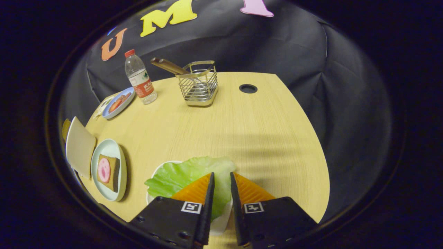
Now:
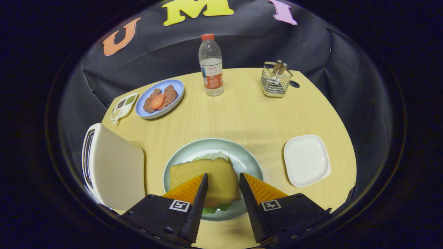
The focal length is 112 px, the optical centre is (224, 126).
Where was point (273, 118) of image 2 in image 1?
[170, 131]
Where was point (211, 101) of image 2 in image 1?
[141, 109]
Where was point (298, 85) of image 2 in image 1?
[255, 90]
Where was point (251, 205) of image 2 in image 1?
on the gripper
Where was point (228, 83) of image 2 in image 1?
[168, 90]
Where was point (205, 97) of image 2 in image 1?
[141, 104]
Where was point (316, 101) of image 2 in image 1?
[278, 112]
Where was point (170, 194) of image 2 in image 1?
on the gripper
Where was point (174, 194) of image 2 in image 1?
on the gripper
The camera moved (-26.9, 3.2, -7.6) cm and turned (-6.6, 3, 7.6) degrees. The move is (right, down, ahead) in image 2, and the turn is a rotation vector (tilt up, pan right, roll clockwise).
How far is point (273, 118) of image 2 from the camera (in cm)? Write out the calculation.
In image 1: (170, 131)
Lens distortion: too large to triangulate
Depth ≈ 29.8 cm
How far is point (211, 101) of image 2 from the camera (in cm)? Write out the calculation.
In image 1: (141, 109)
Lens distortion: too large to triangulate
Depth ≈ 35.2 cm
